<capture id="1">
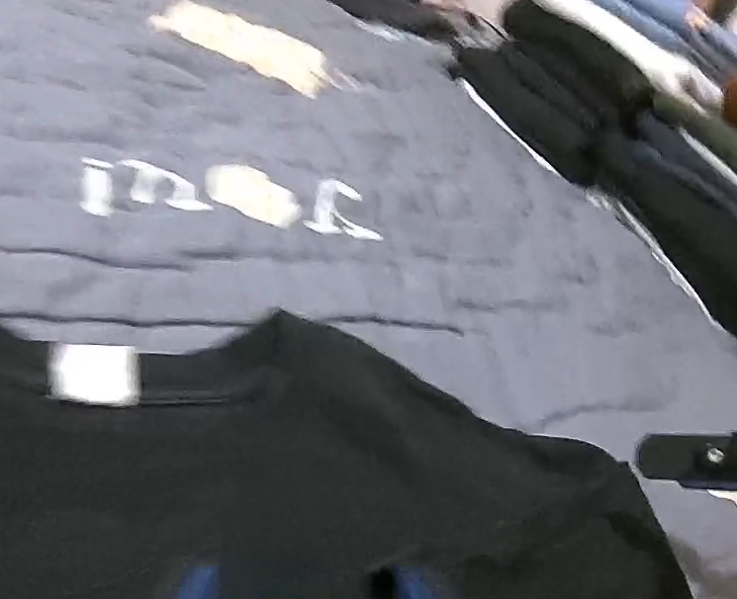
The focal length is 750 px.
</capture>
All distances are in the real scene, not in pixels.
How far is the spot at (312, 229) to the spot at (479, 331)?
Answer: I get 4.7 inches.
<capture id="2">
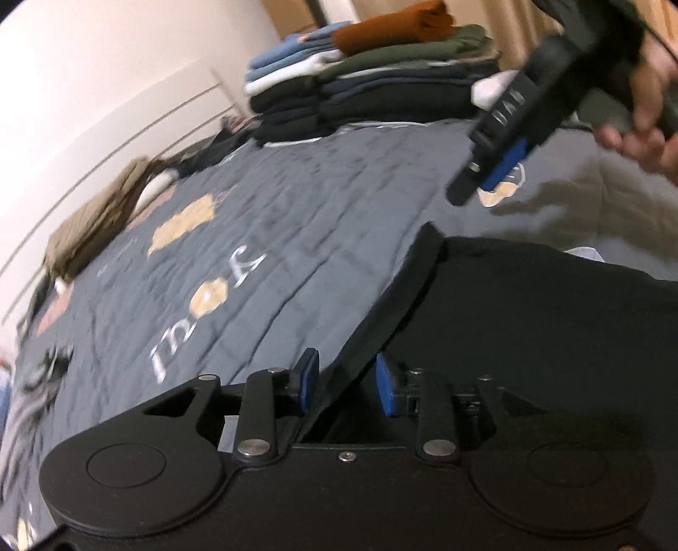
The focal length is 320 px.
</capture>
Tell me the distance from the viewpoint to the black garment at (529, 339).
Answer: The camera is 6.1 inches from the black garment at (529, 339).
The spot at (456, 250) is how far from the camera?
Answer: That's 8.8 inches.
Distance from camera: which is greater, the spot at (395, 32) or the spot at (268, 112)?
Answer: The spot at (268, 112) is the farther one.
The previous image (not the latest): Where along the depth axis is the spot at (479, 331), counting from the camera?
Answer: 18.1 inches.
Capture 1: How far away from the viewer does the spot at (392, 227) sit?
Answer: It's roughly 20.7 inches from the lens.
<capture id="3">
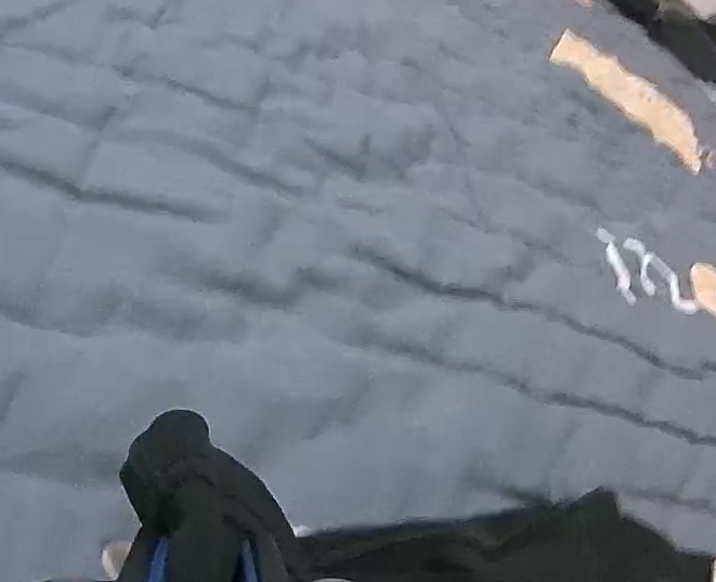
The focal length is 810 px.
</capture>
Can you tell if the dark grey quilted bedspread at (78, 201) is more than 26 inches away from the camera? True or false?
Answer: False.
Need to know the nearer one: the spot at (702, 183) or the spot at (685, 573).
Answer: It looks like the spot at (685, 573) is nearer.
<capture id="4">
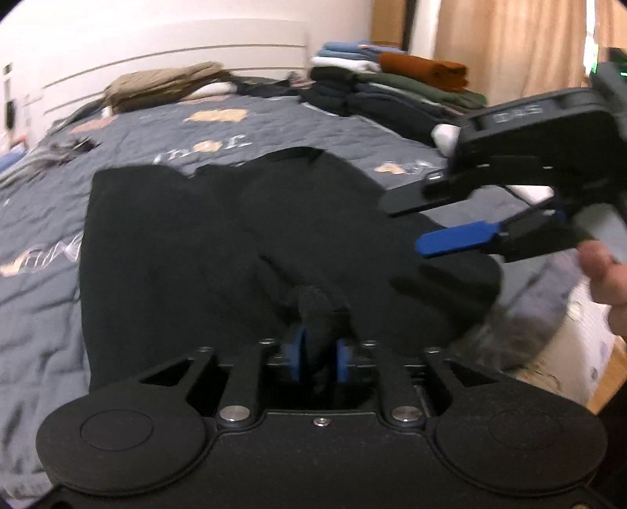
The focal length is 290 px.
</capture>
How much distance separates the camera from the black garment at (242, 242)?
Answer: Around 9.0 inches.
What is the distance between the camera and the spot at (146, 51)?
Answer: Maybe 44.0 inches.
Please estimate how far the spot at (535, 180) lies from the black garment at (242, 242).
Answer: Around 8.1 inches, point to point.
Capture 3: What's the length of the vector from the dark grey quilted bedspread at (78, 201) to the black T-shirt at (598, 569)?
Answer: Roughly 8.3 inches.
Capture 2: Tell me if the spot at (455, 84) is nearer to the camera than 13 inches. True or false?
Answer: False.
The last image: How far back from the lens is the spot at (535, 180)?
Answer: I'd estimate 4.2 inches.
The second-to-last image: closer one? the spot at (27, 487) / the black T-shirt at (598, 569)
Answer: The spot at (27, 487), by the look of it.
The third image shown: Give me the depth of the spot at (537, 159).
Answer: Roughly 20.3 inches.
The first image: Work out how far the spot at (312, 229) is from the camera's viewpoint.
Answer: About 18.6 inches.
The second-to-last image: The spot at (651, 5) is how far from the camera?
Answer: Estimated at 51.5 inches.
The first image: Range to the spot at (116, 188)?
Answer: It's about 16.4 inches away.
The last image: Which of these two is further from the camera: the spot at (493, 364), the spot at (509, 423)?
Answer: The farther one is the spot at (493, 364).
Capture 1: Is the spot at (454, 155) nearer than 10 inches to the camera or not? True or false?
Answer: False.
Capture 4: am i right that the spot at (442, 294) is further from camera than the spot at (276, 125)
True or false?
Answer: False.
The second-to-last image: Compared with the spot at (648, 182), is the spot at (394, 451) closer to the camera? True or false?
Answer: True.
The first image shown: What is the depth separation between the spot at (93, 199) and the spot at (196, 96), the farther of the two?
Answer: That's about 8.2 inches.
